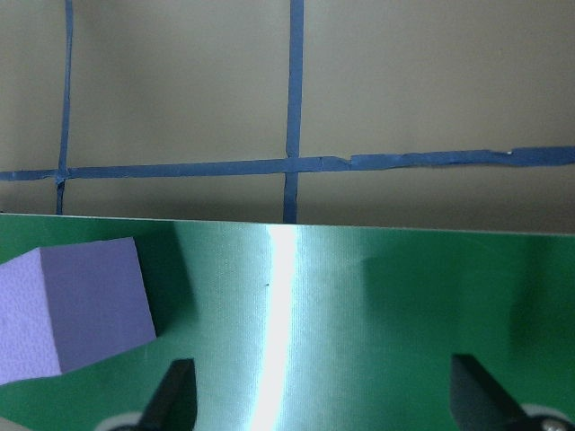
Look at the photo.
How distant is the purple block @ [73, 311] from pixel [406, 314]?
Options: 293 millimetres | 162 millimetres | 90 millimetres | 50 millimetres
162 millimetres
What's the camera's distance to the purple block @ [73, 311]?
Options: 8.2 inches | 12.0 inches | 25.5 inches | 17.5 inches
8.2 inches
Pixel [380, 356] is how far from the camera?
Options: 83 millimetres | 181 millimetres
181 millimetres
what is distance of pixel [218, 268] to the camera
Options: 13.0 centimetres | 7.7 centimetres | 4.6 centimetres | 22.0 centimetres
22.0 centimetres
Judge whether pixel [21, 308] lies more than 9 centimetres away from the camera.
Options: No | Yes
Yes
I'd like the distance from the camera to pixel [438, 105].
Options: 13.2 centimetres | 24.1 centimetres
24.1 centimetres
